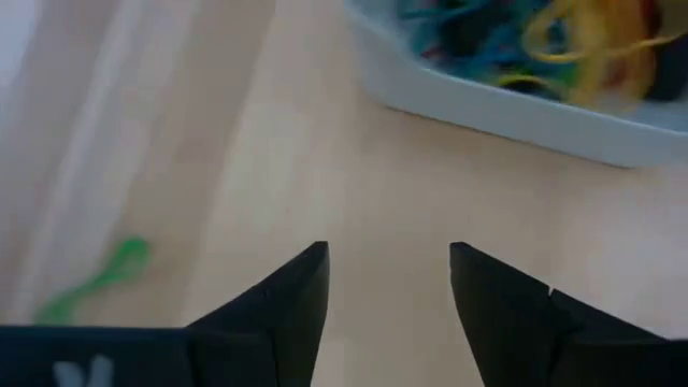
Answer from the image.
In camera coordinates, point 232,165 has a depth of twenty centimetres.
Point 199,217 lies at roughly nineteen centimetres from the camera.
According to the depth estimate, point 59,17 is twenty-one centimetres from the camera.
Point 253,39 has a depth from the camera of twenty-one centimetres.
